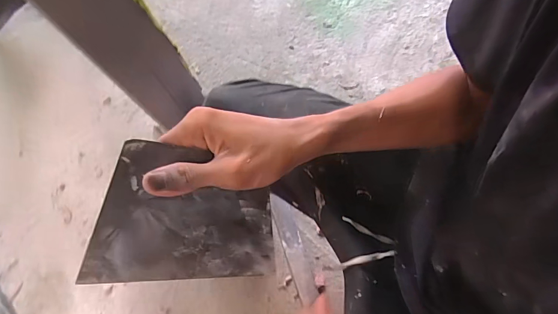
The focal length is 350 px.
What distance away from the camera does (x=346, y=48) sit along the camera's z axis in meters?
0.93

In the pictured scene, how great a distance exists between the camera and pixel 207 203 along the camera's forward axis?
277 mm

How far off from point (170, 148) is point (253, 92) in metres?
0.26

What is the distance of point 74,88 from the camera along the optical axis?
2.915 ft

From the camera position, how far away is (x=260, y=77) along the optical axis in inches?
34.70

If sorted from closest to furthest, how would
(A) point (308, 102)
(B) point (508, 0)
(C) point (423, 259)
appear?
(B) point (508, 0) < (C) point (423, 259) < (A) point (308, 102)

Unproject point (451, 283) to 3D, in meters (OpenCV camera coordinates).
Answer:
(0.197, 0.144, 0.401)

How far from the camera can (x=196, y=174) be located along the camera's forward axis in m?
0.25

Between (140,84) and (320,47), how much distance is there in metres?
0.53

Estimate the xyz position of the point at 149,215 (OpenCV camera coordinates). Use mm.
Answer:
(-92, 42, 256)

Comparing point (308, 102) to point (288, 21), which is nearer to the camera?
point (308, 102)

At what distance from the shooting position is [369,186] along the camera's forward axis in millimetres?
467

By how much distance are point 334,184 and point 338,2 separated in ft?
2.39

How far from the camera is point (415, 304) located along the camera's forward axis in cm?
41.2

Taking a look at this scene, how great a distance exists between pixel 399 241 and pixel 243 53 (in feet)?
2.12

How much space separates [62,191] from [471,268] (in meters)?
0.82

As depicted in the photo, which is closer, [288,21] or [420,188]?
[420,188]

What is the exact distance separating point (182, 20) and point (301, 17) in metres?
0.33

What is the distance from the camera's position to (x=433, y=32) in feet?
3.09

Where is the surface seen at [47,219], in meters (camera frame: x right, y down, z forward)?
(-0.504, 0.136, 0.788)

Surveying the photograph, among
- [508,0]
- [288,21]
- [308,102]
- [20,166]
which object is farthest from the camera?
[288,21]

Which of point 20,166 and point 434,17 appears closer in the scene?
point 20,166

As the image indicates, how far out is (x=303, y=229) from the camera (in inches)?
28.72
